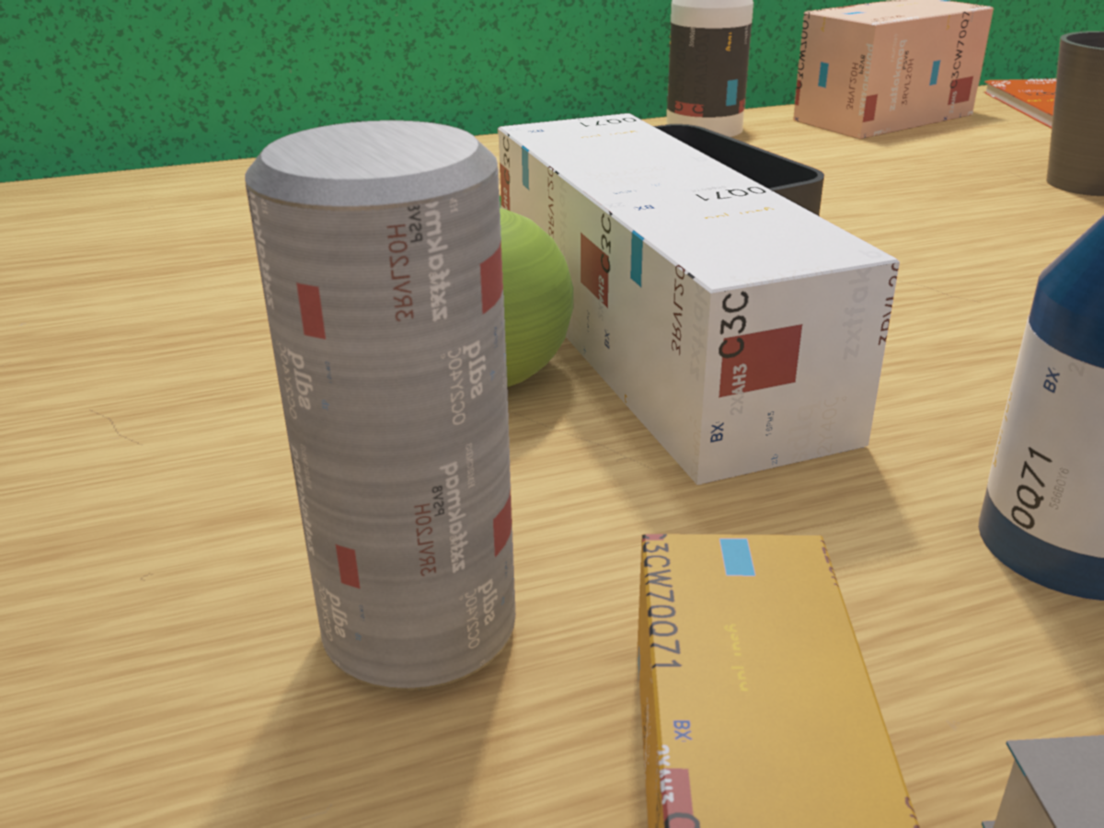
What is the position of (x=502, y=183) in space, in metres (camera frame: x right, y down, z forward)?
(-0.024, -0.111, 0.485)

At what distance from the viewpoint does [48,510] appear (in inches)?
13.02

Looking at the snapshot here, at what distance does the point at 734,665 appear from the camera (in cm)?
21.1

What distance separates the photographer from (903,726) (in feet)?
0.81

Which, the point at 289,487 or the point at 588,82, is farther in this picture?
the point at 588,82

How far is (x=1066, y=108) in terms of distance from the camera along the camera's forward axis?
1.928 feet

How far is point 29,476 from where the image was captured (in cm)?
34.9

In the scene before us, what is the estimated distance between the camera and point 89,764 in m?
0.24

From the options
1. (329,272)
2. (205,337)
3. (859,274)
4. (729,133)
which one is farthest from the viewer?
(729,133)

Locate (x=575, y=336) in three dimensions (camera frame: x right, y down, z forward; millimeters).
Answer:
(10, -33, 426)

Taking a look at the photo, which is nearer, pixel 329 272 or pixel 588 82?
pixel 329 272

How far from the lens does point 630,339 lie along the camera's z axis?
36.9cm

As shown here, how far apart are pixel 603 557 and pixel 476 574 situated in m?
0.07

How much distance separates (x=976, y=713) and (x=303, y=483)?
174 millimetres

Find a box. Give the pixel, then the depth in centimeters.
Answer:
(890, 65), 70.0 centimeters

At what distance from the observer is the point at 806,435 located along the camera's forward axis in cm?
34.4

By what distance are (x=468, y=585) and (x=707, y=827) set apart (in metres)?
0.09

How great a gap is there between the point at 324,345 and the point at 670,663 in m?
0.10
